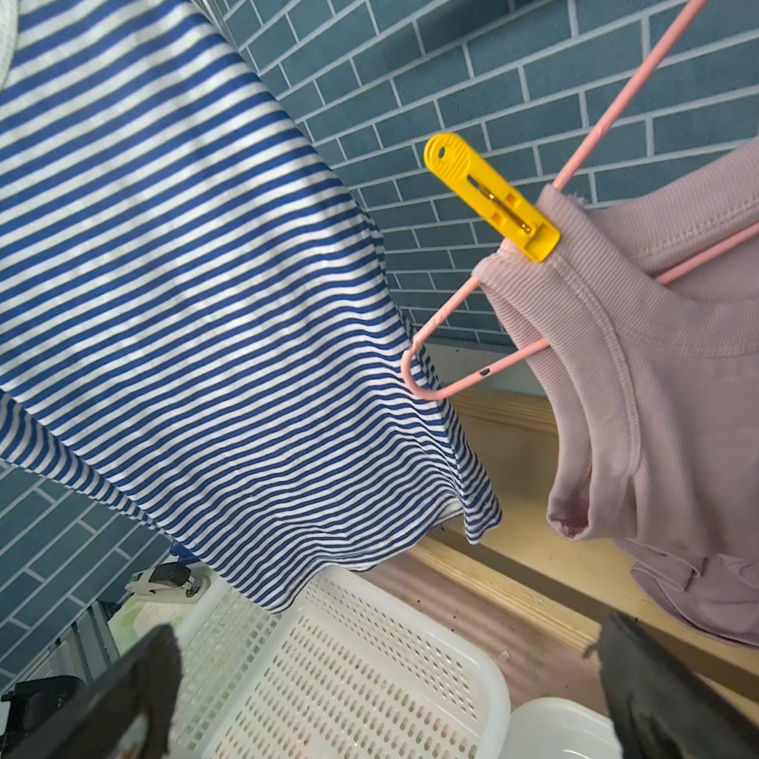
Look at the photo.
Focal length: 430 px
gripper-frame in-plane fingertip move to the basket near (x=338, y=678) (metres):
left 0.048, down 0.379
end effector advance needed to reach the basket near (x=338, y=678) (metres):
0.225
